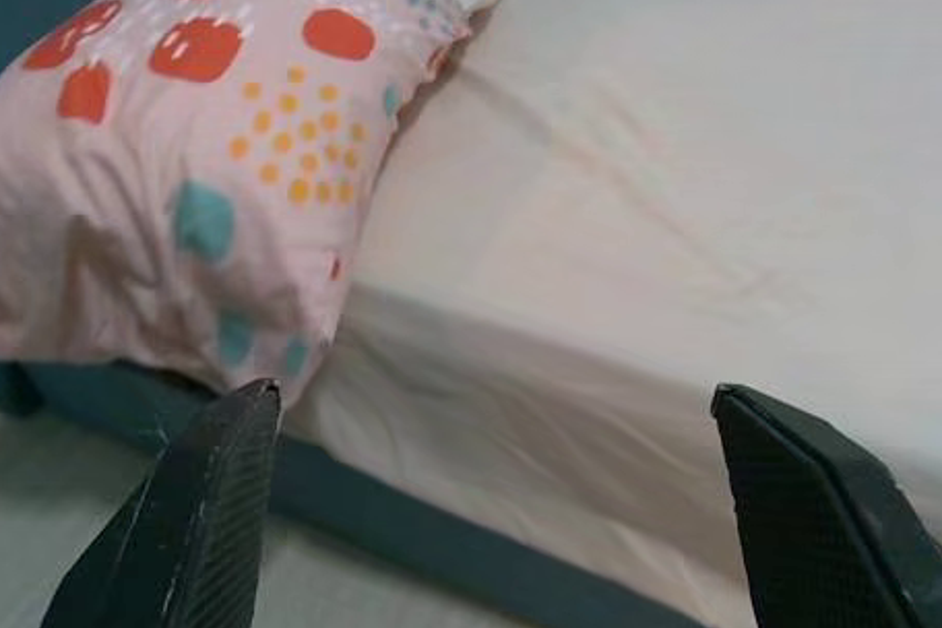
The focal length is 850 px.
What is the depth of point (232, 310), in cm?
59.3
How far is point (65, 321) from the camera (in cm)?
65.0
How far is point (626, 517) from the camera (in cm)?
64.4
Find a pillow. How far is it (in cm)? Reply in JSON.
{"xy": [151, 195], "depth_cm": 55.9}
